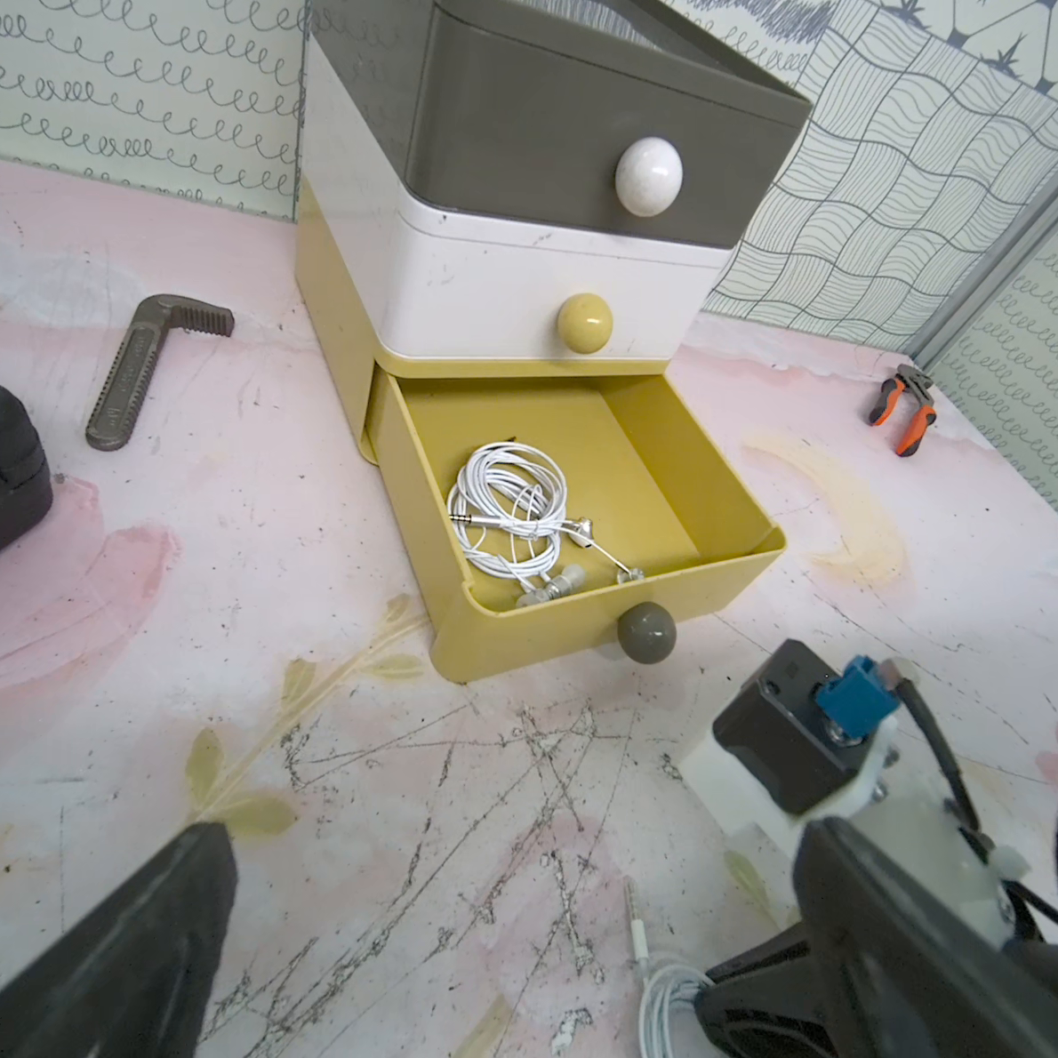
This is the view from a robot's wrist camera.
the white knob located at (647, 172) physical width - 2.8 cm
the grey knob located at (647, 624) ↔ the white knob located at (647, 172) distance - 19.0 cm
